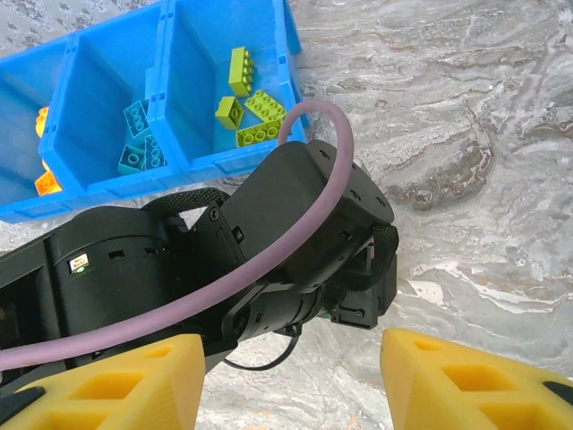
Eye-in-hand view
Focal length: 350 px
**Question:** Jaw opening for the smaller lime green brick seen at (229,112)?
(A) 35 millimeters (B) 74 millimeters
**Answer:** A

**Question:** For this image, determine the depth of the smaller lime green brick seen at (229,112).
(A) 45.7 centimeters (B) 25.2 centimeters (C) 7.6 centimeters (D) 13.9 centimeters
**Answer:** A

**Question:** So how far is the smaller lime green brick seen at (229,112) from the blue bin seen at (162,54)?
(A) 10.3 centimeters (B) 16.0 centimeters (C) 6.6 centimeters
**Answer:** A

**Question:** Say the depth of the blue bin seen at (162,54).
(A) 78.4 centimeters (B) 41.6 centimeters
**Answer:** B

